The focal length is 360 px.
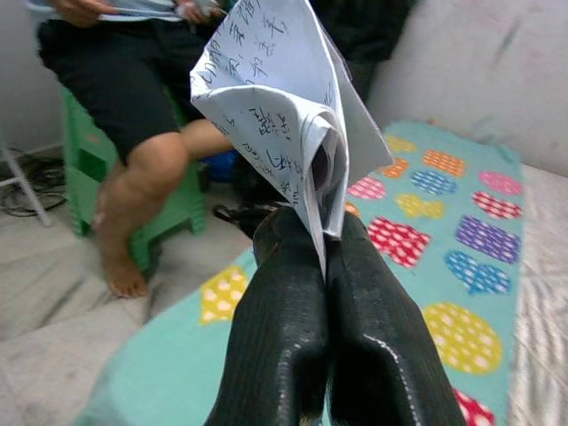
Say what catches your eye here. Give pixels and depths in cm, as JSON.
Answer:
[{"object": "folded white paper", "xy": [276, 98], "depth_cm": 8.5}]

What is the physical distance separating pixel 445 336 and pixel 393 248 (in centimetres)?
20.6

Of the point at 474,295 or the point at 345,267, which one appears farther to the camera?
the point at 474,295

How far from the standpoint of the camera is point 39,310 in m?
0.93

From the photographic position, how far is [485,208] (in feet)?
3.02

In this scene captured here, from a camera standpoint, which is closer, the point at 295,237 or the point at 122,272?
the point at 295,237

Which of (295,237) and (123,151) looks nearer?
(295,237)

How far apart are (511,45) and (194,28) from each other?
0.99 m

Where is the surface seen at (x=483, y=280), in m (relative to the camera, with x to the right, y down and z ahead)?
(0.380, 0.134, 0.686)

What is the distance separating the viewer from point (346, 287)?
6.3cm

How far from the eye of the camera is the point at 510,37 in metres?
1.14

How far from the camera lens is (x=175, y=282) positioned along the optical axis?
3.477ft

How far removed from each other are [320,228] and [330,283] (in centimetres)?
1.2

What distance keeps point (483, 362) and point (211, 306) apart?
0.41 metres

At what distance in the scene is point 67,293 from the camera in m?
0.98

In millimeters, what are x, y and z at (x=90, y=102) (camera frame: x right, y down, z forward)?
(-435, -240, 793)

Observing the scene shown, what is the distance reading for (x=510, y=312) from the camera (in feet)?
2.05

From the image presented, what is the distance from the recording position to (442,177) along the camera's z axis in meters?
1.02
